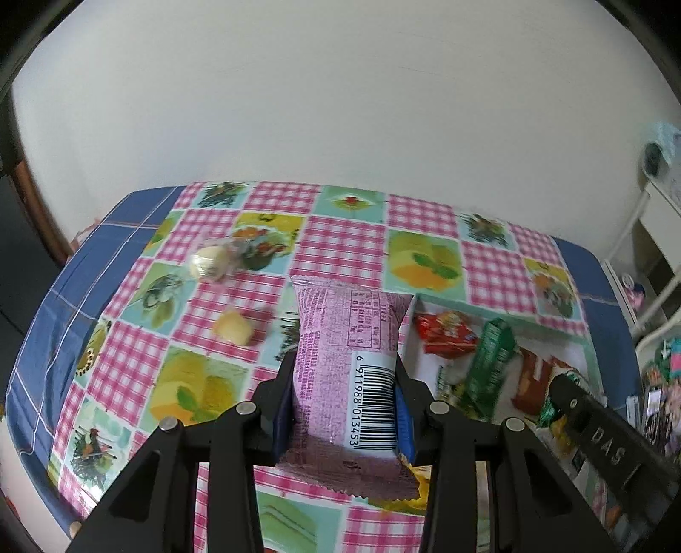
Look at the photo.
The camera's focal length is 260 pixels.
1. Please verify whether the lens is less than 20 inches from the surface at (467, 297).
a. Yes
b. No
a.
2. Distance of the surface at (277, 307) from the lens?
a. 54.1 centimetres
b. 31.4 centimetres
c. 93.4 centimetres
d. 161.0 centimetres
b.
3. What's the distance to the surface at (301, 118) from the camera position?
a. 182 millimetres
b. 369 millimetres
b.
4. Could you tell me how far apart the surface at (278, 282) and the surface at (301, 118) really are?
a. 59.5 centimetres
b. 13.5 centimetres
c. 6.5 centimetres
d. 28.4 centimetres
d.
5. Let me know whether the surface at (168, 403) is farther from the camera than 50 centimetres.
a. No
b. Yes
a.
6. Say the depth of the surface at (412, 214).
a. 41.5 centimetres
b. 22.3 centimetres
a.
